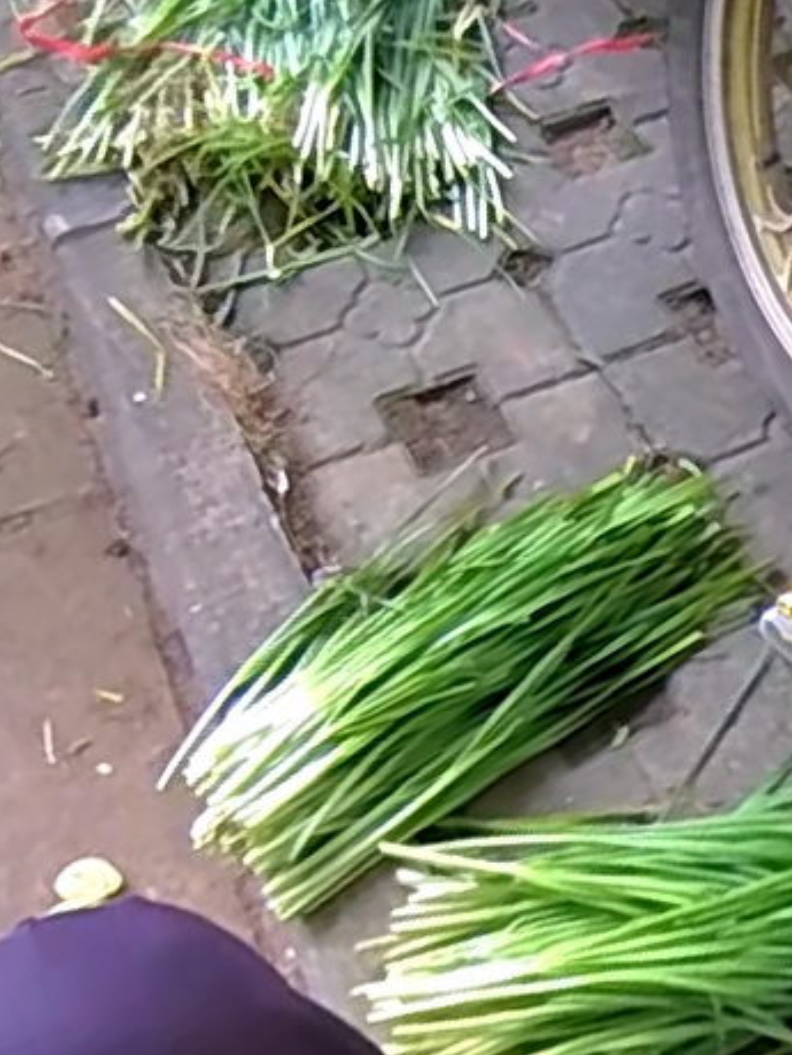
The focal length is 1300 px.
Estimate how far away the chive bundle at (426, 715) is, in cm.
85.2
